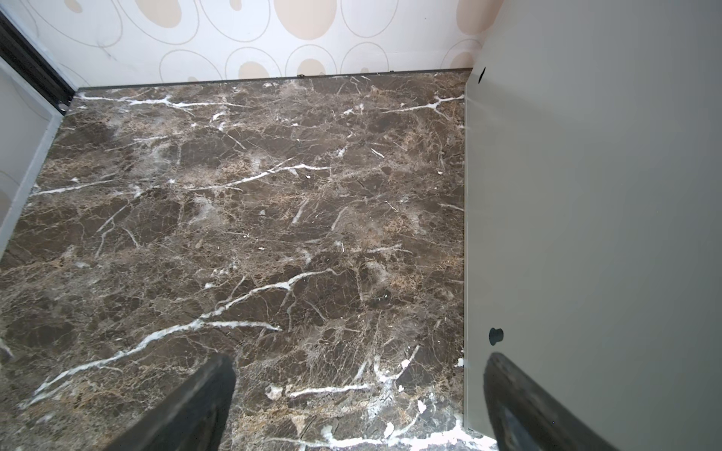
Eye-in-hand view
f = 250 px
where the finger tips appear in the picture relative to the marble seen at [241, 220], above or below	Below
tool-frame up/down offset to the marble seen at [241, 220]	Down 58 millimeters
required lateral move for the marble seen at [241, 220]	Left
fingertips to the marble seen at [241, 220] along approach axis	245 millimeters
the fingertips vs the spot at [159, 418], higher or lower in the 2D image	Higher
